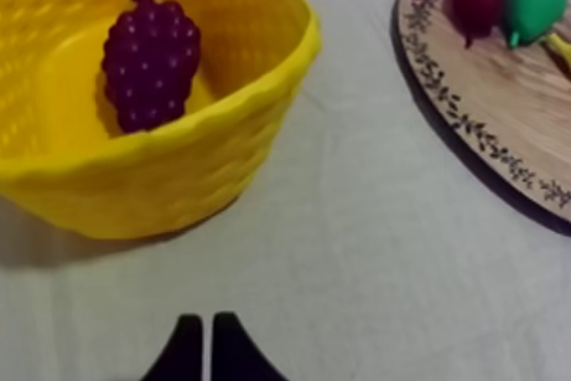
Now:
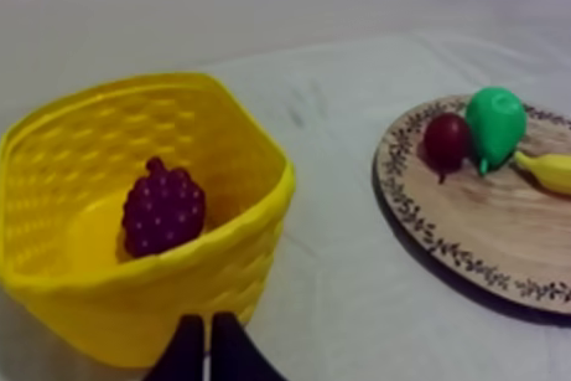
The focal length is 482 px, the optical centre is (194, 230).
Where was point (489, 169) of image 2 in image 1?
[520, 44]
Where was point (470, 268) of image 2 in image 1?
[494, 155]
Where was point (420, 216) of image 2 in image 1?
[444, 84]
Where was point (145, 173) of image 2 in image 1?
[130, 5]
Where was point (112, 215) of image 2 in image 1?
[92, 50]
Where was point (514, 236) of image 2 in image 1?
[541, 126]
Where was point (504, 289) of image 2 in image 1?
[528, 187]
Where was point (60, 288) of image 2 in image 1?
[27, 173]
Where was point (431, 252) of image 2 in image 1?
[455, 129]
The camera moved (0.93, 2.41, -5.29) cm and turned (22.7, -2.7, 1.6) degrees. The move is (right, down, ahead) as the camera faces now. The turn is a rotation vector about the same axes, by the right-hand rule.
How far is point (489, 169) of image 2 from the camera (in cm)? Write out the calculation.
Match in image 1: (520, 44)
Lens distortion: too large to triangulate
Depth ≈ 41.5 cm
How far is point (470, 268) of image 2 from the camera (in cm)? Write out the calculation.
Match in image 1: (494, 155)
Lens distortion: too large to triangulate
Depth ≈ 32.5 cm
